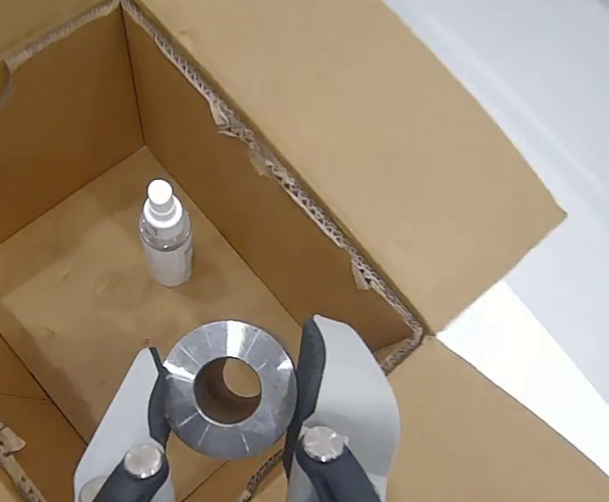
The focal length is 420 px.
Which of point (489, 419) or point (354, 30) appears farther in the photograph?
point (354, 30)

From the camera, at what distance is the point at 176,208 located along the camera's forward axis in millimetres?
293

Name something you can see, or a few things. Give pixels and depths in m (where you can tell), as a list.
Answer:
- metal ring (265, 372)
- box (311, 89): 0.298 m
- small spray bottle (163, 238): 0.302 m

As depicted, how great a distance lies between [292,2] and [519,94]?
55.21 inches

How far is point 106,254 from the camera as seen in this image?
15.14 inches

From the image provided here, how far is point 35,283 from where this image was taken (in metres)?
0.360

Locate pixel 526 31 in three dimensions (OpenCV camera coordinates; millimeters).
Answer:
(740, -723, 1618)

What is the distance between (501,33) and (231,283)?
5.128ft

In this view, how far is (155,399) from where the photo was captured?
9.6 centimetres

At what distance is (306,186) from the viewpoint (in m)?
0.280

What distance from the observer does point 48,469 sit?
0.737ft

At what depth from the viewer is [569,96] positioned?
1554 mm

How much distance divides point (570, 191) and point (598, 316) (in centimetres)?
38.7

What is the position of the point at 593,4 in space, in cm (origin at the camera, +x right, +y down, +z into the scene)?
(104.9, -88.7, 176.2)

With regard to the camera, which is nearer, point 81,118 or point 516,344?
point 81,118

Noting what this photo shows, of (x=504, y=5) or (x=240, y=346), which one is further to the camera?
(x=504, y=5)

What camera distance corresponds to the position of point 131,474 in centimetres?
7.3

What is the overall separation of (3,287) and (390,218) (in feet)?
1.101
